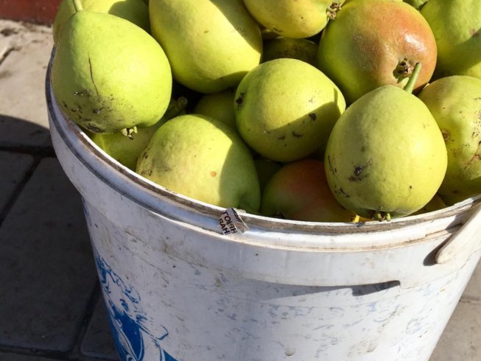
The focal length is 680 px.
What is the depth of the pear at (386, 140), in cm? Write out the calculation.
Opposite edges: (416, 64), (416, 211)
True span ≈ 6.9 cm
Span in the image = 211 - 64 = 147 px
Depth = focal length * true span / span in the image = 680 * 6.9 / 147 = 31.9 cm
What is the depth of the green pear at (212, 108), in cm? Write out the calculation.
Opposite edges: (193, 110), (234, 110)
True span ≈ 2.5 cm
Span in the image = 234 - 193 = 41 px
Depth = focal length * true span / span in the image = 680 * 2.5 / 41 = 41.5 cm
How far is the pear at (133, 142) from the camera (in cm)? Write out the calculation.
Opposite edges: (90, 139), (187, 100)
True span ≈ 5.8 cm
Span in the image = sqrt((187 - 90)^2 + (139 - 100)^2) = 105 px
Depth = focal length * true span / span in the image = 680 * 5.8 / 105 = 37.6 cm
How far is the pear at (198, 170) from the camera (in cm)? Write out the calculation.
Opposite edges: (137, 162), (260, 202)
True span ≈ 6.6 cm
Span in the image = sqrt((260 - 137)^2 + (202 - 162)^2) = 129 px
Depth = focal length * true span / span in the image = 680 * 6.6 / 129 = 34.8 cm
